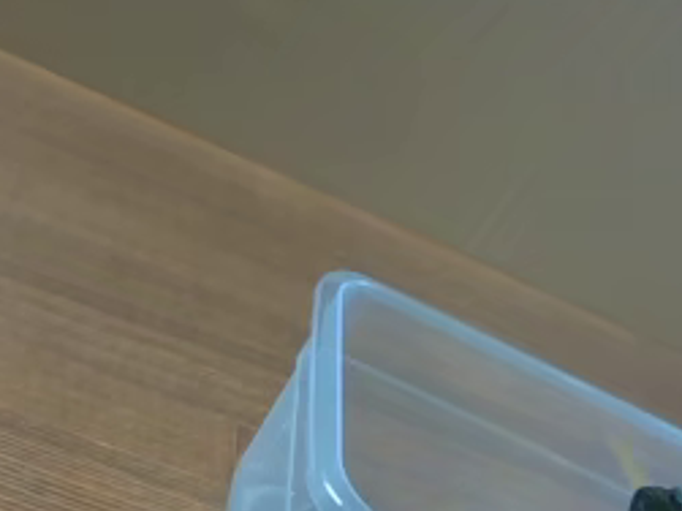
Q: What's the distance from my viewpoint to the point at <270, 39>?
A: Close to 58.6 cm.
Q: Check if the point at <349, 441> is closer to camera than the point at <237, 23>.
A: Yep.
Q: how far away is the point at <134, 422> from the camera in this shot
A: Depth: 35.6 cm.
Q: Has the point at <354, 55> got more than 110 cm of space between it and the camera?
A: Nope.
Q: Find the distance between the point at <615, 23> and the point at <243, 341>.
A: It's about 34.1 cm.
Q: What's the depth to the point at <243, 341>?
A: The camera is 44.6 cm from the point at <243, 341>.
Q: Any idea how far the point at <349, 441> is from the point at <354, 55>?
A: Looks like 31.1 cm.
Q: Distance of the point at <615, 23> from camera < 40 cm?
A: Nope.
